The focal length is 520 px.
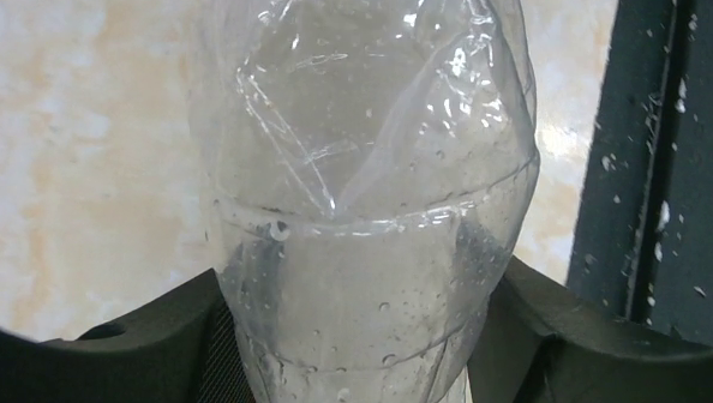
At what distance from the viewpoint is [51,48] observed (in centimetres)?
26.7

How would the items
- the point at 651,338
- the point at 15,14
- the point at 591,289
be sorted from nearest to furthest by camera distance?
the point at 651,338 < the point at 591,289 < the point at 15,14

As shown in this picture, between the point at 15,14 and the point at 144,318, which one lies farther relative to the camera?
the point at 15,14

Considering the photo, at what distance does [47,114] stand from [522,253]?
0.247 metres

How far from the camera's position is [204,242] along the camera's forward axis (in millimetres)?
254

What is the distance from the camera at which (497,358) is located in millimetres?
108

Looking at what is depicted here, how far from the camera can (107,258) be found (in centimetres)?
25.3

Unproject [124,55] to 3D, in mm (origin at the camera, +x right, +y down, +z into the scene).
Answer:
(-120, -76, 266)

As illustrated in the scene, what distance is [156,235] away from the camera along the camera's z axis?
254mm

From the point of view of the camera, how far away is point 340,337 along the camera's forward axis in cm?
7.9

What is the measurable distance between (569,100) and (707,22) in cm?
9.0

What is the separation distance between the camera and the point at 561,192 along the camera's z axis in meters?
0.254

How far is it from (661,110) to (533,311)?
0.743ft

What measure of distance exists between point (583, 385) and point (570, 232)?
199mm

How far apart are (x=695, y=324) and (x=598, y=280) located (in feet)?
0.158

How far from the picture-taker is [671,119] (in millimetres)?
260

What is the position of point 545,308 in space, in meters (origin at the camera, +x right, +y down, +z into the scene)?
(0.032, 0.018, 0.089)

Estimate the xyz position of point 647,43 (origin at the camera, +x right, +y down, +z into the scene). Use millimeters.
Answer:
(157, -85, 268)

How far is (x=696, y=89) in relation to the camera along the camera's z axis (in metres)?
0.259

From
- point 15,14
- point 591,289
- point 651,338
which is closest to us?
point 651,338

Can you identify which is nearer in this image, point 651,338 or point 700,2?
point 651,338

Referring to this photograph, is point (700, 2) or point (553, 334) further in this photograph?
point (700, 2)
